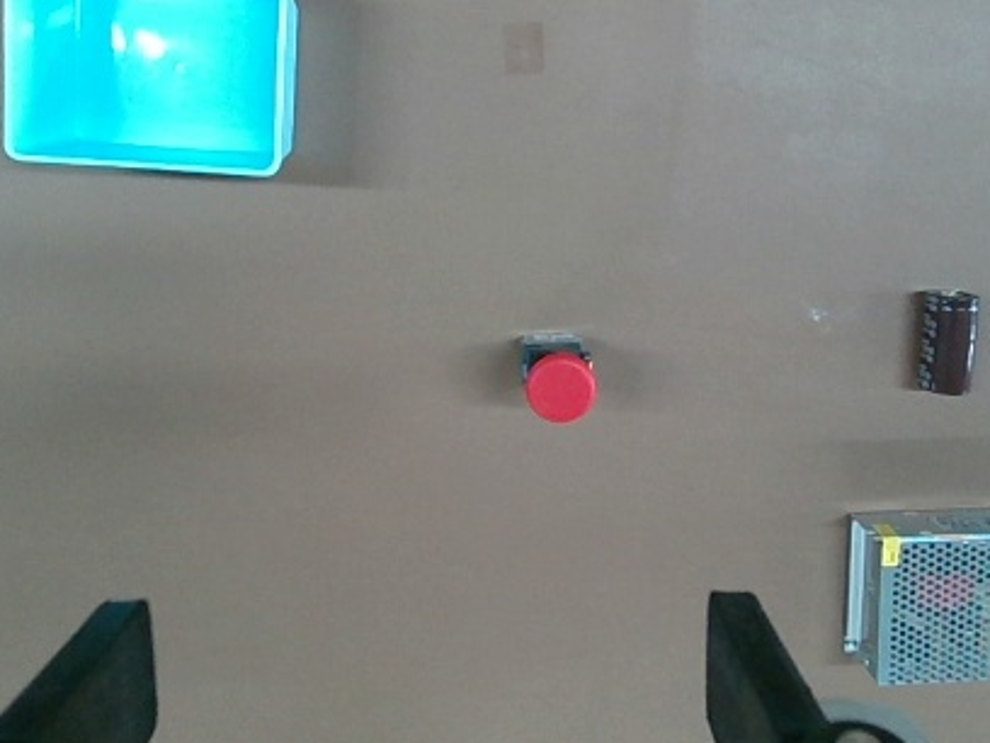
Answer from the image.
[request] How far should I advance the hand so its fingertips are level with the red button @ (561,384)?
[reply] 34.4 cm.
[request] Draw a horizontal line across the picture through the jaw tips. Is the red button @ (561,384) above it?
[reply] Yes.
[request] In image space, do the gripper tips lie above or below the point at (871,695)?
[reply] Above.
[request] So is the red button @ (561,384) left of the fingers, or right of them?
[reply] Right.
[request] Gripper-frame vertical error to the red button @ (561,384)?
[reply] Down 3.4 cm.
